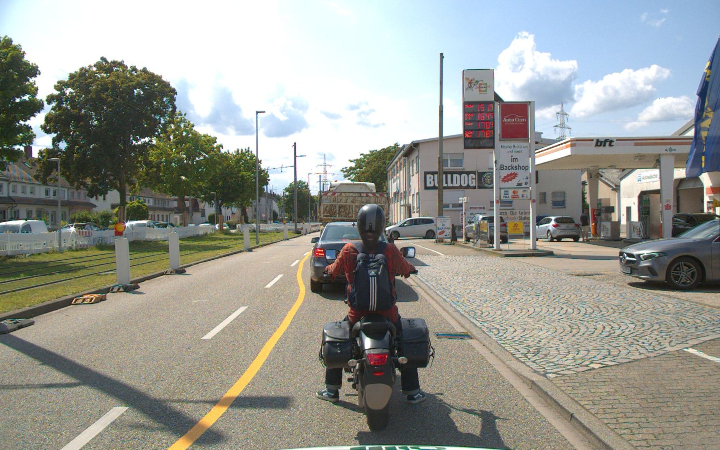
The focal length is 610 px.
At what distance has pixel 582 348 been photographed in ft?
23.3

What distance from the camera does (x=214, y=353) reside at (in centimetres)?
710

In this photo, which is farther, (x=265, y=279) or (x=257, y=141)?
(x=257, y=141)

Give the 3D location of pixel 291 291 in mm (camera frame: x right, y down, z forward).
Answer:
(-1606, 1456, 13150)

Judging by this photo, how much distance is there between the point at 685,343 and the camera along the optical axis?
710 cm

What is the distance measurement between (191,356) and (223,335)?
1333mm

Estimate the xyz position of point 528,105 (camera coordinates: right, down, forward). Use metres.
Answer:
(6.91, -4.69, 25.69)

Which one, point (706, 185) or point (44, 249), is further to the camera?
point (706, 185)

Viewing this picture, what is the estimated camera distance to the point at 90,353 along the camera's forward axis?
7241 millimetres

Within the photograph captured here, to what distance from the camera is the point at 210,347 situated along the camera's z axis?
24.1ft

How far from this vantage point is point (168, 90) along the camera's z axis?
141 ft

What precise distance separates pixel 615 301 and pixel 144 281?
11815mm

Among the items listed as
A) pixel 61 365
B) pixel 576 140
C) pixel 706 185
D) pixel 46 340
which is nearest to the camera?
pixel 61 365

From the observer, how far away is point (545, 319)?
9.03 meters

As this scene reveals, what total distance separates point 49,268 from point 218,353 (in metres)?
17.4

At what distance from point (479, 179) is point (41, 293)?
1583 inches

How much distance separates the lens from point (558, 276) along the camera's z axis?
49.0 feet

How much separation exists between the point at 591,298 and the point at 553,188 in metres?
51.5

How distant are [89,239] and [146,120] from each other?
31.5ft

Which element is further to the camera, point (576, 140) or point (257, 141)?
point (257, 141)

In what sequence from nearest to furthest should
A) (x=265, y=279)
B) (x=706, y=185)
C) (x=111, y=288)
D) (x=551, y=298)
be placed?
(x=551, y=298) < (x=111, y=288) < (x=265, y=279) < (x=706, y=185)

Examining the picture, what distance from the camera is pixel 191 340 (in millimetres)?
7836

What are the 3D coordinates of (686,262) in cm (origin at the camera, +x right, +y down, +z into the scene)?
(642, 78, 1211)
